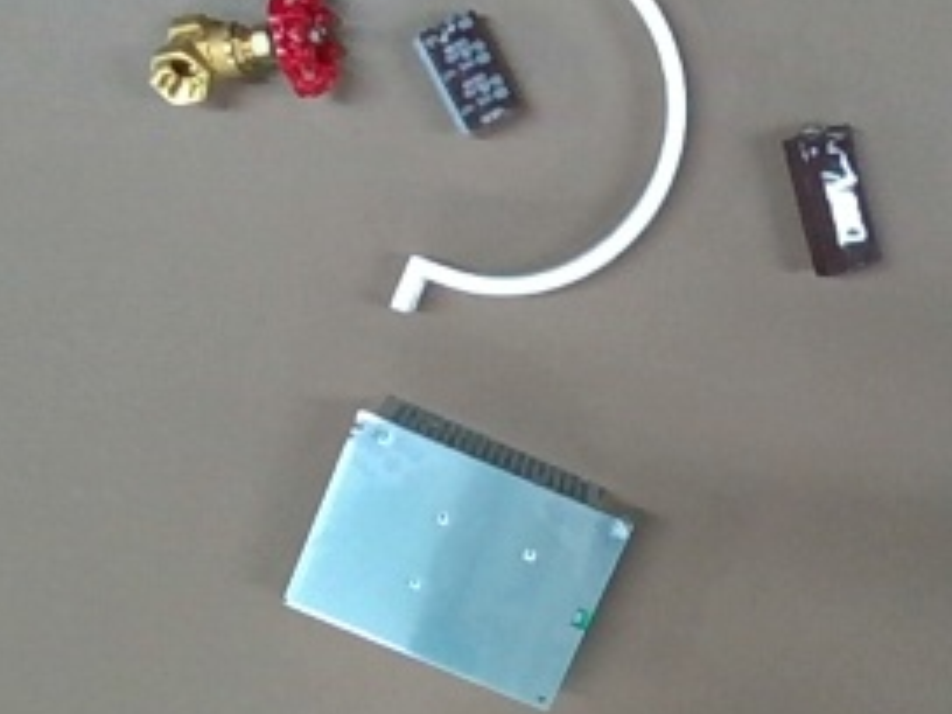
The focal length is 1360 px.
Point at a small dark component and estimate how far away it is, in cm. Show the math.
Position in the image: (477, 71)
Opposite edges: (442, 21), (495, 128)
Apparent size = √((495 - 442)² + (128 - 21)²) = 119 px
Real size ≈ 5.0 cm
Distance from the camera = focal length · real size / apparent size = 1360 · 5.0 / 119 = 57.1 cm
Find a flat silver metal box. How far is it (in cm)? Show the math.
Position in the image: (463, 558)
Opposite edges: (322, 494), (599, 610)
Apparent size = √((599 - 322)² + (610 - 494)²) = 300 px
Real size ≈ 13.3 cm
Distance from the camera = focal length · real size / apparent size = 1360 · 13.3 / 300 = 60.3 cm
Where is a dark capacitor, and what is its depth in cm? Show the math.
Position in the image: (838, 197)
Opposite edges: (814, 126), (847, 270)
Apparent size = √((847 - 814)² + (270 - 126)²) = 148 px
Real size ≈ 6.3 cm
Distance from the camera = focal length · real size / apparent size = 1360 · 6.3 / 148 = 57.9 cm
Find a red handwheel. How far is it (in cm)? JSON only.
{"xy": [306, 40], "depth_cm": 55.7}
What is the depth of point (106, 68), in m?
0.603
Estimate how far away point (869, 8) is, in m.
0.589
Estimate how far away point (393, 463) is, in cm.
59.4
